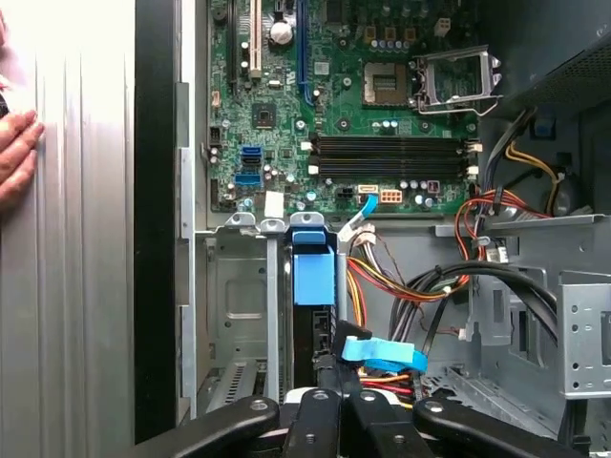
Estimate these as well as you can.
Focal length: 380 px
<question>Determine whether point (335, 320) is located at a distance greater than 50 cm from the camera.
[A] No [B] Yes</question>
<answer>A</answer>
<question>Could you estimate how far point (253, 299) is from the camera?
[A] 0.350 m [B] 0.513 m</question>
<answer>A</answer>
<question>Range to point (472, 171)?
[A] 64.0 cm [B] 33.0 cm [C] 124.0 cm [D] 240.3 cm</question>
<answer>B</answer>
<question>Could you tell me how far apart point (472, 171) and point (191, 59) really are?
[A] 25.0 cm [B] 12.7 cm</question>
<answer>A</answer>
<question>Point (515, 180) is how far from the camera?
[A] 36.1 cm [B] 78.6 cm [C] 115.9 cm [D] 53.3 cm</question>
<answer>A</answer>
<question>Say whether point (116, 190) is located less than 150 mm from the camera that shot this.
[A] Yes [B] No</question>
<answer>B</answer>
